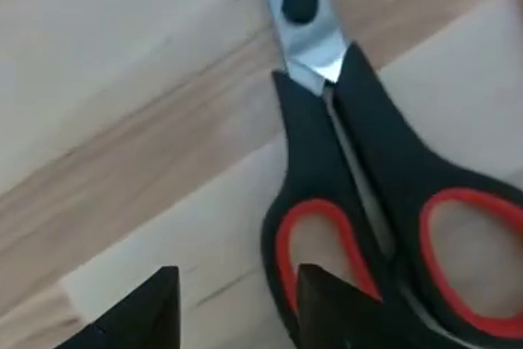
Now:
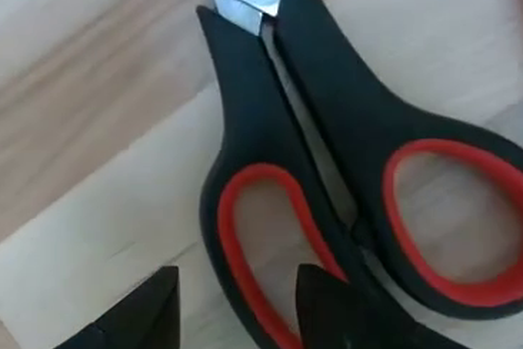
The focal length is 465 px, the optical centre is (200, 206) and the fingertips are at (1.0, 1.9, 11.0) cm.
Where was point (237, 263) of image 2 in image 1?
[290, 286]
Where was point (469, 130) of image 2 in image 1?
[494, 183]
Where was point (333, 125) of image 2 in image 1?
[379, 171]
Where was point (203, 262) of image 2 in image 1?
[261, 284]
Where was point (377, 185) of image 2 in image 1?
[414, 225]
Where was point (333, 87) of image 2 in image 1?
[380, 139]
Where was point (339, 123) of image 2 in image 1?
[384, 170]
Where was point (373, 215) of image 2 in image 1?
[410, 251]
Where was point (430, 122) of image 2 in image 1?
[461, 173]
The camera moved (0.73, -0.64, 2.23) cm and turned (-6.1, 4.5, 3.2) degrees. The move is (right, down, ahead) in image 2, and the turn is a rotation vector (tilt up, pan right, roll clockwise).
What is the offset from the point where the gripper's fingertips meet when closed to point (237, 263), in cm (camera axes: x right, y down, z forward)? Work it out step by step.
Match in image 1: (290, 286)
Lens distortion: small
Without the rotation = (290, 286) rotated by (6.1, -4.5, -3.2) degrees = (255, 231)
Parallax in y = 231 - 263 = -32 px
Pixels from centre = 231 - 206 = 25 px
Depth = (focal length * move down - pixels from centre * move ahead) / parallax = (465 * (-0.64) - 25 * 2.23) / (-32) = (-297.6 - 55.75) / (-32) = -353.35 / (-32) = 11.0 cm
Right of the camera = (x - centre x) * depth / focal length = (237 - 200) * 11.0 / 465 = 0.9 cm
Down from the camera = (y - centre y) * depth / focal length = (263 - 206) * 11.0 / 465 = 1.3 cm
From the fingertips = (right, down, depth) - fingertips = (0.9, 1.3, 11.0) - (1.0, 1.9, 11.0) = (-0.1, -0.6, 0.0) cm
Would closing now pinch that exact spot? yes
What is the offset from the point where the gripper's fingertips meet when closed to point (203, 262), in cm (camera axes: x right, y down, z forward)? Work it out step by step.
Match in image 1: (261, 284)
Lens distortion: small
Without the rotation = (261, 284) rotated by (6.1, -4.5, -3.2) degrees = (226, 231)
Parallax in y = 231 - 262 = -31 px
Pixels from centre = 231 - 206 = 25 px
Depth = (focal length * move down - pixels from centre * move ahead) / parallax = (465 * (-0.64) - 25 * 2.23) / (-31) = (-297.6 - 55.75) / (-31) = -353.35 / (-31) = 11.4 cm
Right of the camera = (x - centre x) * depth / focal length = (203 - 200) * 11.4 / 465 = 0.1 cm
Down from the camera = (y - centre y) * depth / focal length = (262 - 206) * 11.4 / 465 = 1.4 cm
From the fingertips = (right, down, depth) - fingertips = (0.1, 1.4, 11.4) - (1.0, 1.9, 11.0) = (-0.9, -0.5, 0.4) cm
Would closing now pinch that exact spot? maybe
